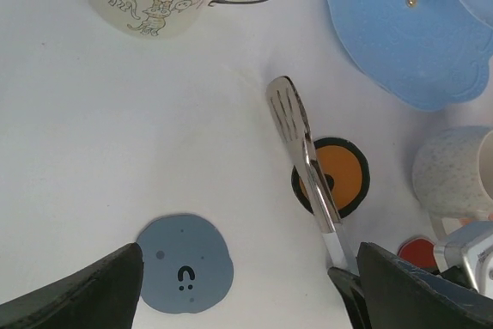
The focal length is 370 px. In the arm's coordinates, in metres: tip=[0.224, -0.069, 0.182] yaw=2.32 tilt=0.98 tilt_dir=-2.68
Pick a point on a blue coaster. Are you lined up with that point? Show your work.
Blue coaster: pixel (187, 262)
Spot straight below the gripper: (171, 237)
Error right in the picture ~ 0.013 m
Error up in the picture ~ -0.021 m
Picture right, in the arm's axes = (cos(yaw), sin(yaw)) = (cos(2.32), sin(2.32)) = (-0.681, 0.732)
Picture up, in the arm's axes = (-sin(yaw), cos(yaw)) = (-0.732, -0.681)
Move = error right * picture right + error up * picture up = 0.013 * (-0.681, 0.732) + (-0.021) * (-0.732, -0.681) = (0.007, 0.024) m
Target = tip + move = (0.224, -0.069) + (0.007, 0.024) = (0.231, -0.045) m
Distance to move = sqrt(0.007**2 + 0.024**2) = 0.025 m
Lined up (within 0.02 m)? 0.025 >= 0.02, so no
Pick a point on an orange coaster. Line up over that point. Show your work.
Orange coaster: pixel (344, 165)
Spot straight below the gripper: (171, 237)
Error right in the picture ~ 0.176 m
Error up in the picture ~ 0.070 m
Picture right, in the arm's axes = (cos(yaw), sin(yaw)) = (cos(2.32), sin(2.32)) = (-0.681, 0.732)
Picture up, in the arm's axes = (-sin(yaw), cos(yaw)) = (-0.732, -0.681)
Move = error right * picture right + error up * picture up = 0.176 * (-0.681, 0.732) + 0.070 * (-0.732, -0.681) = (-0.171, 0.081) m
Target = tip + move = (0.224, -0.069) + (-0.171, 0.081) = (0.053, 0.012) m
Distance to move = sqrt((-0.171)**2 + 0.081**2) = 0.189 m
Lined up before moving (within 0.02 m)? 0.189 >= 0.02, so no
